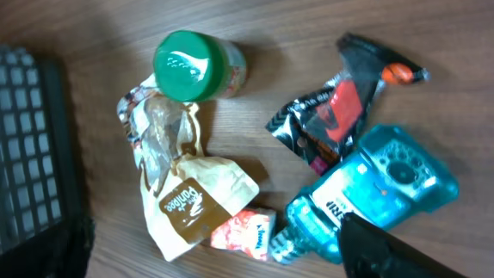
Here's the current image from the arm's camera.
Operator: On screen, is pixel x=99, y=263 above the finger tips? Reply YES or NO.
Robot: NO
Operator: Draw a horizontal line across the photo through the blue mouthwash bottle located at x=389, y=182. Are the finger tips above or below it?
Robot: Below
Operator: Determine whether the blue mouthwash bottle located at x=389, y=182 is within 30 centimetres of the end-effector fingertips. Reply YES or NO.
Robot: YES
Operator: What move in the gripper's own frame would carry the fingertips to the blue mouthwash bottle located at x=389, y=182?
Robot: Right 14.1 centimetres, then down 6.8 centimetres, then forward 11.5 centimetres
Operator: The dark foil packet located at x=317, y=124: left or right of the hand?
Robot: Right
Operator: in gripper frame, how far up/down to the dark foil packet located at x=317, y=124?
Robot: Down 4.2 centimetres
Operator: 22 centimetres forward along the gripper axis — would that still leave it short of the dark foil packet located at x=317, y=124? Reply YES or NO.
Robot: NO
